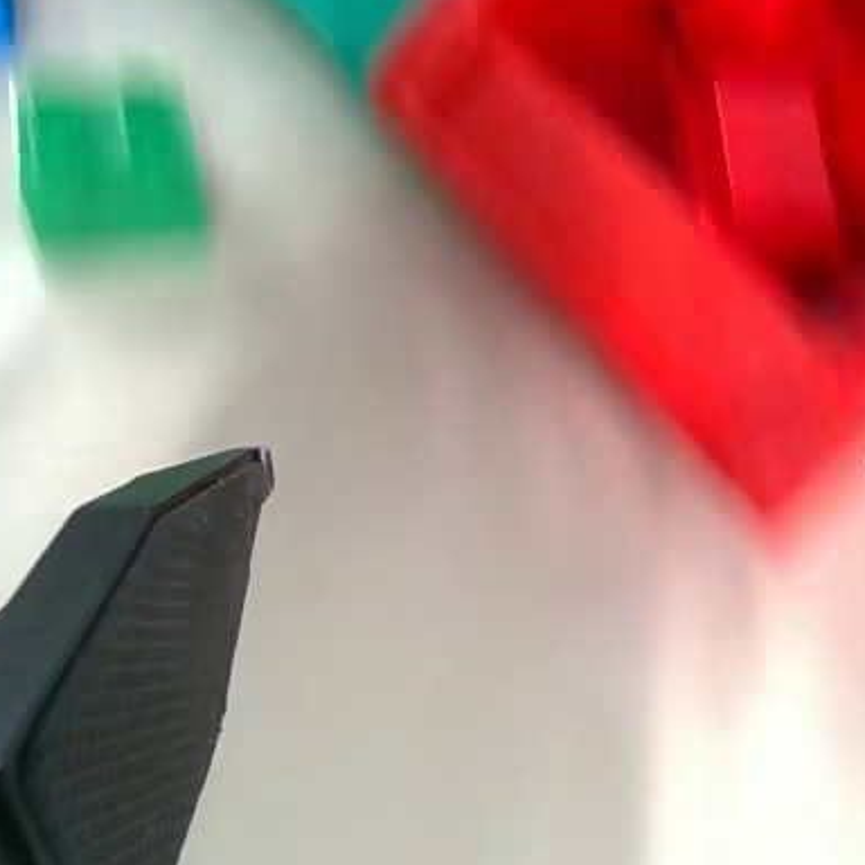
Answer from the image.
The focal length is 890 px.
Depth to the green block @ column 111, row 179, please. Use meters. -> 0.168
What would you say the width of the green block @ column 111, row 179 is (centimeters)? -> 3.2
